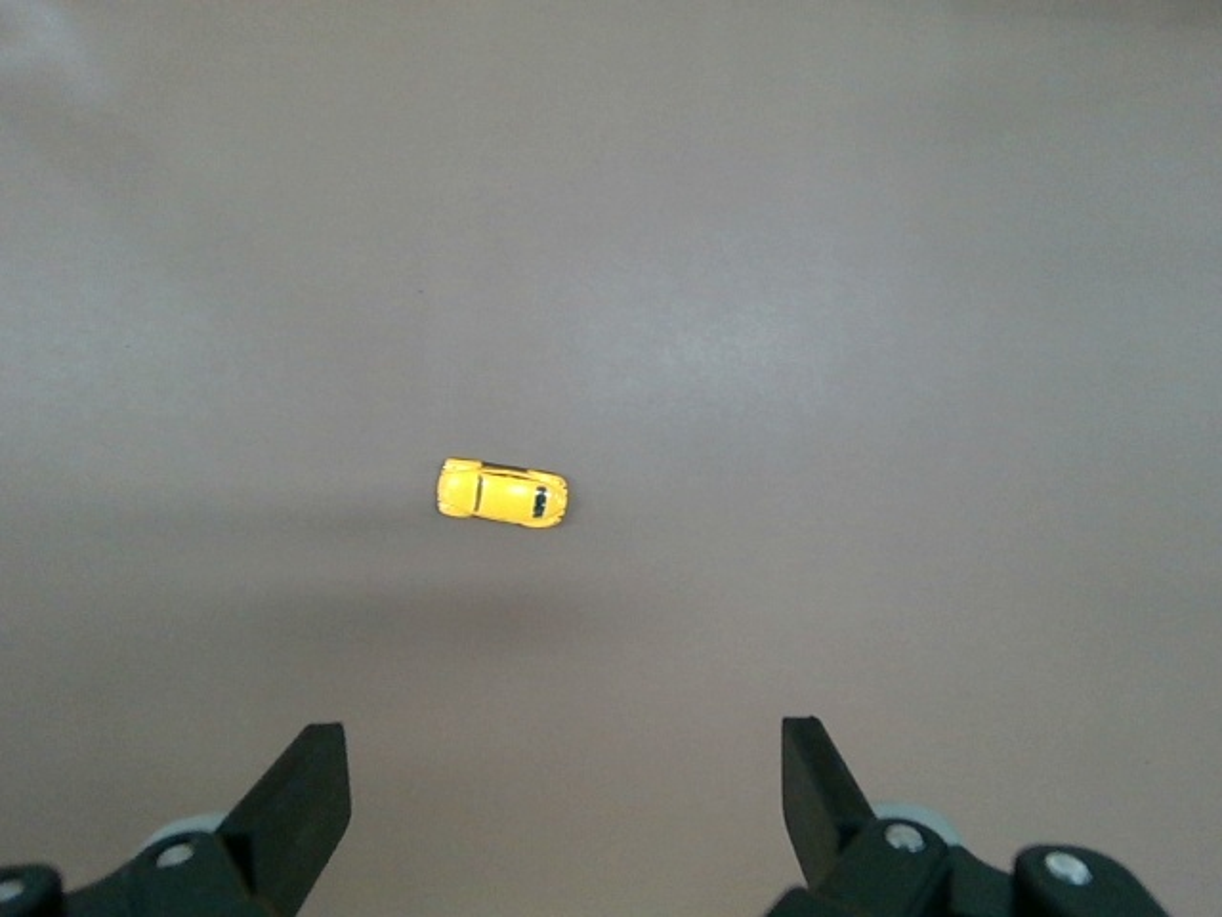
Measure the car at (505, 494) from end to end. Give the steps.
Actual size ≈ 10.4 cm
Opposite edges: (438, 485), (567, 503)
Apparent size = √((567 - 438)² + (503 - 485)²) = 130 px
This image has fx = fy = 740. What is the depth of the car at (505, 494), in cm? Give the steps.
Distance = focal length × actual size / apparent size = 740 × 10.4 / 130 = 59.2 cm
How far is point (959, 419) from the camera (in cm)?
62.3
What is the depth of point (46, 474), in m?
0.613
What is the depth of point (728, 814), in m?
0.642
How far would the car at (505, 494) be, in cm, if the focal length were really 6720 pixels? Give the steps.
Distance = focal length × actual size / apparent size = 6720 × 10.4 / 130 = 537.6 cm
